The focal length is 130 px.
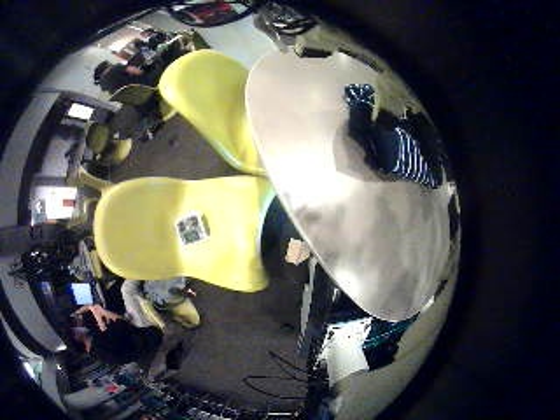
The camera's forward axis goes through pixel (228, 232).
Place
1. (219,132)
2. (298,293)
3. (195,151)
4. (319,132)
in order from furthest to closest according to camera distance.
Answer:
(195,151)
(298,293)
(219,132)
(319,132)

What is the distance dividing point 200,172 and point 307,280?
123.4cm

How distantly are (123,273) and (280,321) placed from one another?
3.847 ft

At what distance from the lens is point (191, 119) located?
280mm

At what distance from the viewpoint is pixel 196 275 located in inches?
24.89

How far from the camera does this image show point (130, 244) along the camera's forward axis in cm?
46.0

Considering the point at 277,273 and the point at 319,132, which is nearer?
the point at 319,132

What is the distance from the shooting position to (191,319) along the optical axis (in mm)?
1196

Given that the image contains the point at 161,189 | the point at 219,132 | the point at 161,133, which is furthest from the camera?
the point at 161,133

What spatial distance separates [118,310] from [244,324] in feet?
4.005

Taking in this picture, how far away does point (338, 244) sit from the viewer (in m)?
0.161

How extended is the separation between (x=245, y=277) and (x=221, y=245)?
0.178 m

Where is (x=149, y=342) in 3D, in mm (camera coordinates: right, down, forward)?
(-544, 768, 652)

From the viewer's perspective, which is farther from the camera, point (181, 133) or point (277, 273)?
point (181, 133)

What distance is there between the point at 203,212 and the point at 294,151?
1.657 ft

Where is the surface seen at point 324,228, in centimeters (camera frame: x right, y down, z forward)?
(14.5, -0.7, 16.9)

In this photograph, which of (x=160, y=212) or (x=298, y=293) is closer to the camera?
(x=160, y=212)

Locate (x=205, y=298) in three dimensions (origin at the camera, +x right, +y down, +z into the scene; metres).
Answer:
(-0.213, 0.641, 1.189)

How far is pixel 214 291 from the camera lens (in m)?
1.149

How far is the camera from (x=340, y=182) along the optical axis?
0.153m

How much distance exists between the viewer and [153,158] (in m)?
1.406

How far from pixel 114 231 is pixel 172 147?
4.389 ft

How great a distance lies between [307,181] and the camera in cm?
17.3
